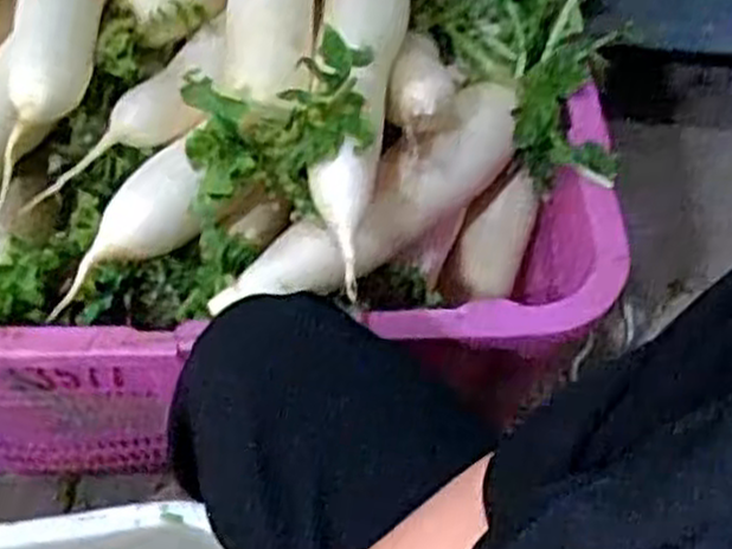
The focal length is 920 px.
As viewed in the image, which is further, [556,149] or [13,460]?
[13,460]

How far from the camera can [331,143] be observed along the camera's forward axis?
0.60 m

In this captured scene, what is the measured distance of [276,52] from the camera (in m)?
0.65

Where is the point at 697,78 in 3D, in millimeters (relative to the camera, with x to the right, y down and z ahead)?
(389, -228, 1141)

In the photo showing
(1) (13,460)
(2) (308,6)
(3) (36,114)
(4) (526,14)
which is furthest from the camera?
(1) (13,460)

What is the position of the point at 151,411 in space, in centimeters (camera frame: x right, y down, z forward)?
(-18.0, 11.4, 75.0)

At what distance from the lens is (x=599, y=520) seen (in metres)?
0.30

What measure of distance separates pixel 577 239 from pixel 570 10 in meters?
0.19

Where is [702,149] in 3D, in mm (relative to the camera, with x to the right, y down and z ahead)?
(421, -153, 1204)

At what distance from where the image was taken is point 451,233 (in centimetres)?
78.4

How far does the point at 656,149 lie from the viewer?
1.20 meters

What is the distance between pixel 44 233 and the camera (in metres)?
0.67

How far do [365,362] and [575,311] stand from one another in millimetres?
166

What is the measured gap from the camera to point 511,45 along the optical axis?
778 millimetres

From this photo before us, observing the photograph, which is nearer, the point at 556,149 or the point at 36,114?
the point at 36,114

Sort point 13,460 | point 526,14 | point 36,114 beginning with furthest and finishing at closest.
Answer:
point 13,460 → point 526,14 → point 36,114

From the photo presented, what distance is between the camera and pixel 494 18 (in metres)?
0.80

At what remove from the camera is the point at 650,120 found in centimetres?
117.2

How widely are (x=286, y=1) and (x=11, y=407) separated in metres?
0.39

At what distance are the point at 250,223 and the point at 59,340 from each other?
0.533 ft

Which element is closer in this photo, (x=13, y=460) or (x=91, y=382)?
(x=91, y=382)

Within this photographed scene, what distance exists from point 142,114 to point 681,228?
0.69 m

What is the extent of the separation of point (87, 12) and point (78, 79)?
0.168ft
